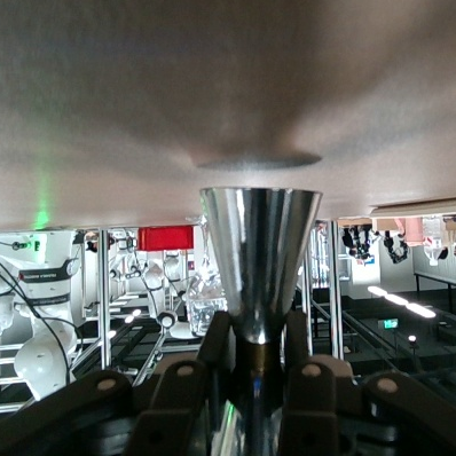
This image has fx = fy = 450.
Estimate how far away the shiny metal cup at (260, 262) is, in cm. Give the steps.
True span: about 4.6 cm
Endpoints: (260, 188), (260, 343)
Span in pixels = 343 - 188 = 155 px
Depth = focal length * true span / span in pixels = 450 * 4.6 / 155 = 13.4 cm
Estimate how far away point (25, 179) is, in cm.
15.8
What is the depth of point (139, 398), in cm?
11.3
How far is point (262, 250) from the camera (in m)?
0.12
